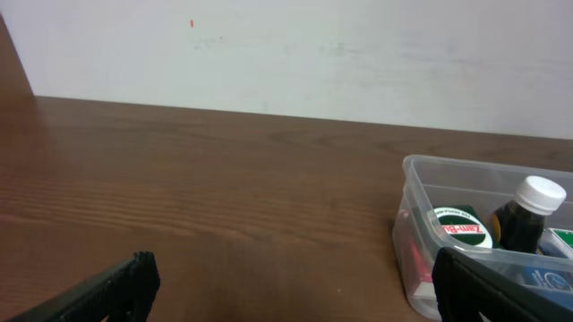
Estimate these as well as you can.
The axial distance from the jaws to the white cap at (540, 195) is 0.13 metres.
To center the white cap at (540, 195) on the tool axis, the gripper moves 0.21 metres right and 0.06 metres down.
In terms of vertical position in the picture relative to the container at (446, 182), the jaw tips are further down.
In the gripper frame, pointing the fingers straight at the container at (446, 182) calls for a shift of 0.17 metres right and 0.08 metres down.
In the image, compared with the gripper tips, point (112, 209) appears higher.
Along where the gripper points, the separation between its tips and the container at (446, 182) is 0.20 metres.
